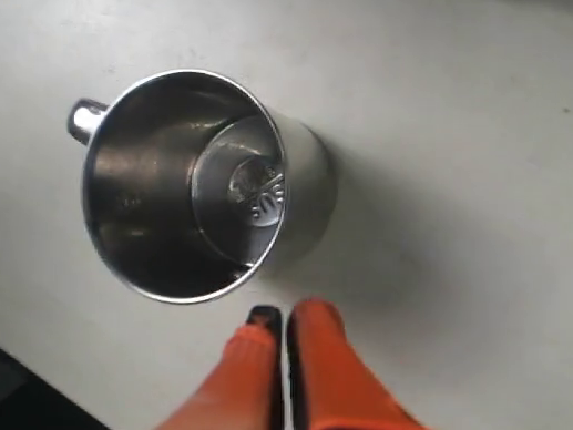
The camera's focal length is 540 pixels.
Please report the distance between the lens and point column 110, row 16. [meters] Tell me briefly. Answer: 0.297 m, roughly.
How far from the camera would you say point column 30, row 336 is? [meters] Tell me briefly. Answer: Maybe 0.320 m.
I'd like to know which is nearer the camera: point column 474, row 57 or point column 79, row 349. Answer in a sentence. Answer: Pretty sure it's point column 474, row 57.
Which is nearer in depth, point column 255, row 236 or point column 563, row 22? Answer in a sentence. Answer: Point column 563, row 22 is nearer the lens.
If I'm looking through this camera, how far away is point column 252, row 396? [meters] Tell me briefly. Answer: Around 0.080 m.
